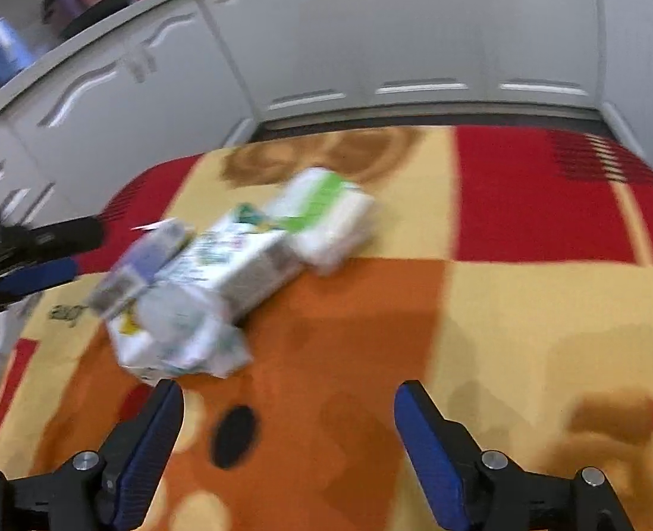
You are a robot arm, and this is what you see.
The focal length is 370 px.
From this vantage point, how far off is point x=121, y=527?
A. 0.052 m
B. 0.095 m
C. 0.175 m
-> A. 0.052 m
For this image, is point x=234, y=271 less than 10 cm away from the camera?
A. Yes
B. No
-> B. No
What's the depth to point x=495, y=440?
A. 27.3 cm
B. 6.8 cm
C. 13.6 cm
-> C. 13.6 cm
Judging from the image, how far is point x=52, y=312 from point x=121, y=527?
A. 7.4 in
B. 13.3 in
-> B. 13.3 in
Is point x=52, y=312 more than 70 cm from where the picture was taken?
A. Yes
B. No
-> B. No
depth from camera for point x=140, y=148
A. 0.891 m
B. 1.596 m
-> A. 0.891 m
